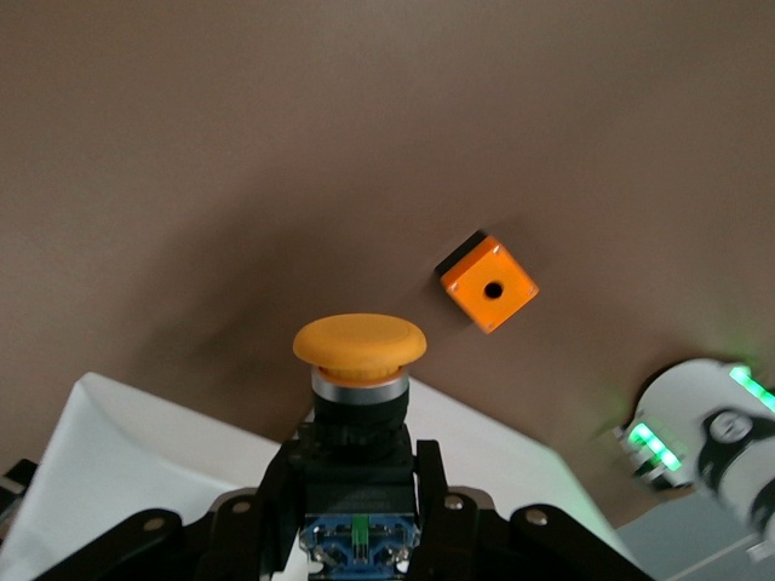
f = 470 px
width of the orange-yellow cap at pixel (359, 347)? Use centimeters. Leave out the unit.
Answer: 3.8
